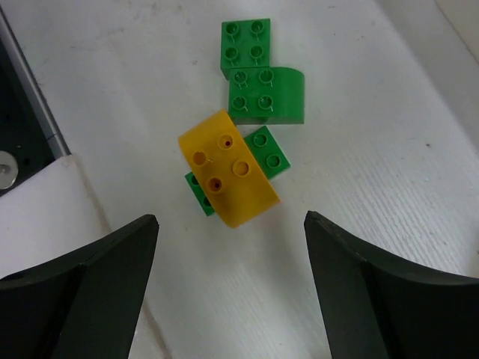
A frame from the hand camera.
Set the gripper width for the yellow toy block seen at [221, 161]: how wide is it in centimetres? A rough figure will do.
3 cm
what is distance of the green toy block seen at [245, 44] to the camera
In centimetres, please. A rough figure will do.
18 cm
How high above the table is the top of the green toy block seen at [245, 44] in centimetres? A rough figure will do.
2 cm
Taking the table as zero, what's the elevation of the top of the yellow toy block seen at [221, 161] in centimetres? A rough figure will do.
5 cm
